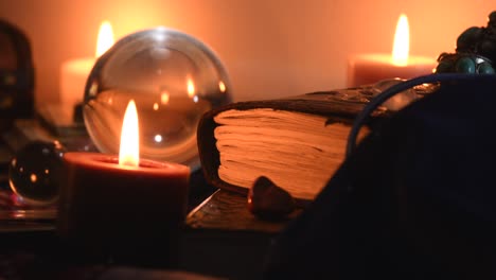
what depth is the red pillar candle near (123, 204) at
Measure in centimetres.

77.1 centimetres.

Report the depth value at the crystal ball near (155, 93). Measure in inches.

41.4 inches.

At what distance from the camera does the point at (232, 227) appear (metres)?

0.776 metres.

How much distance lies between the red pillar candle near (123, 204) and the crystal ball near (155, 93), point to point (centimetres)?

28.9 centimetres.

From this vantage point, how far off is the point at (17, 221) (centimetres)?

86.6 centimetres.

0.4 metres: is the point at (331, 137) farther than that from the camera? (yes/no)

Yes.

